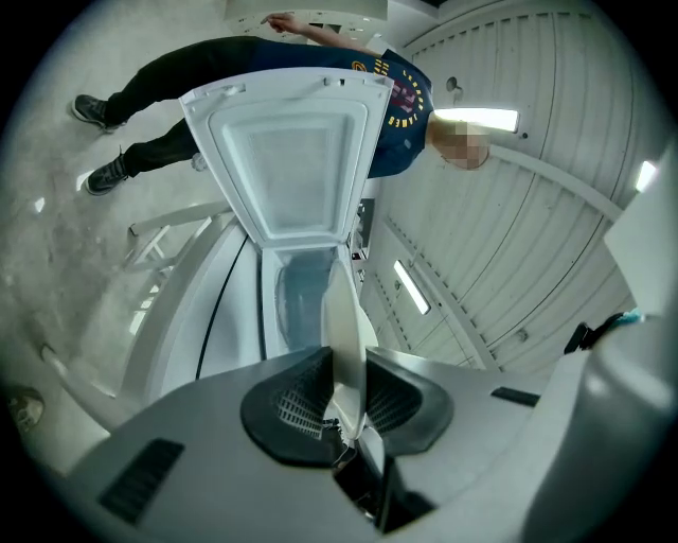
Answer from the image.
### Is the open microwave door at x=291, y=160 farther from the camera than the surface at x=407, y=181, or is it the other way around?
surface at x=407, y=181

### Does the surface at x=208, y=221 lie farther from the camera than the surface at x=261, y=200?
yes

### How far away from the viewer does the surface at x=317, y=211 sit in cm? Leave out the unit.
31.9

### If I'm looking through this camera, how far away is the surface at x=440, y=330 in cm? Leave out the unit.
233.6

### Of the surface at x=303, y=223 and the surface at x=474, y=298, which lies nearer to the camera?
surface at x=303, y=223

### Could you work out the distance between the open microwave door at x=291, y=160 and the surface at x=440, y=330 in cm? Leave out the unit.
299.9

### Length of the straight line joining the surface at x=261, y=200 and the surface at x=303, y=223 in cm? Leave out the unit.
10.8

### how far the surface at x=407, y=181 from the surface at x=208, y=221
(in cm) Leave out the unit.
331.9

